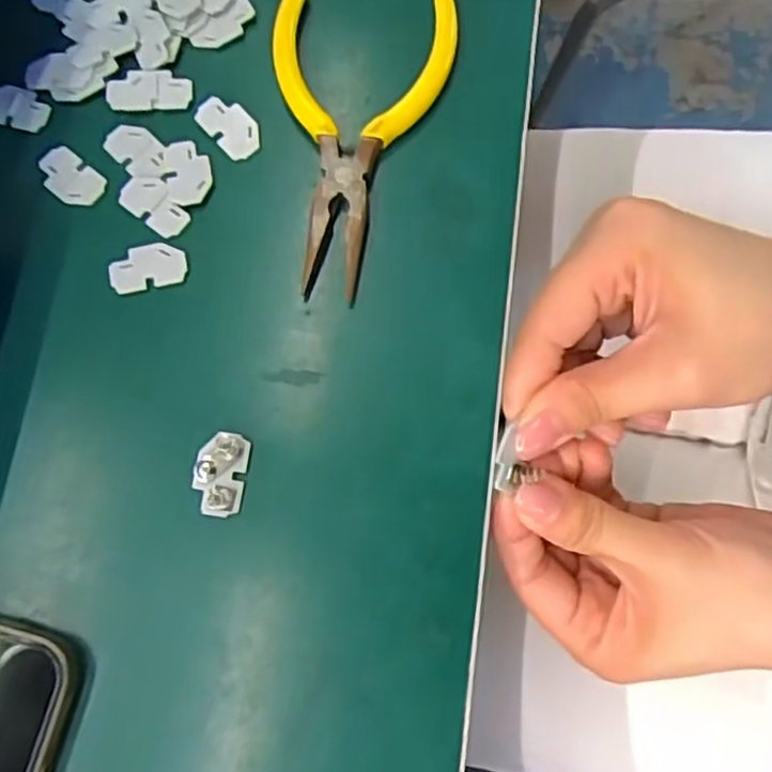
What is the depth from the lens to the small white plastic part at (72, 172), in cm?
27.3
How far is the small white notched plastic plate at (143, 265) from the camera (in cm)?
26.2
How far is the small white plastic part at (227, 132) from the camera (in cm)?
27.4
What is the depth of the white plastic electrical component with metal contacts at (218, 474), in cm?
24.3
